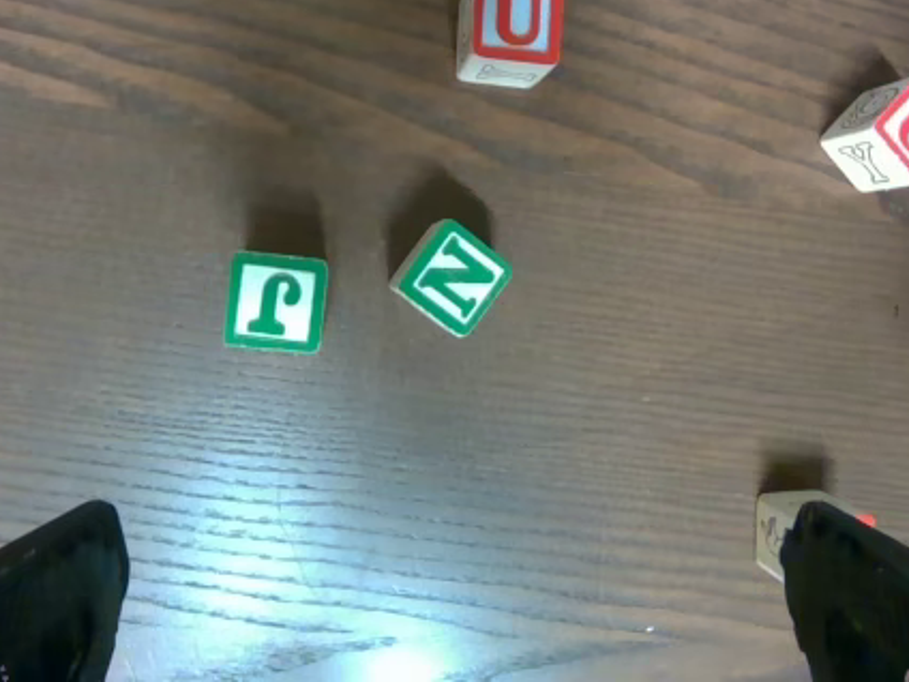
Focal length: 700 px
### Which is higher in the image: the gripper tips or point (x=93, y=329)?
Point (x=93, y=329) is higher in the image.

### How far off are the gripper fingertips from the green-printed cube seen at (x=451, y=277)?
About 14.0 cm straight-line.

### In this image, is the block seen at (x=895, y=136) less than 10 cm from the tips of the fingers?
Nope.

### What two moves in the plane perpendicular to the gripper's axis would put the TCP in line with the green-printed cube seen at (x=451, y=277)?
Move 0.1 cm to the right and 2.3 cm down.

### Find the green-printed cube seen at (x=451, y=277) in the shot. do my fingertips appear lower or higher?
The fingertips are lower in the shot.

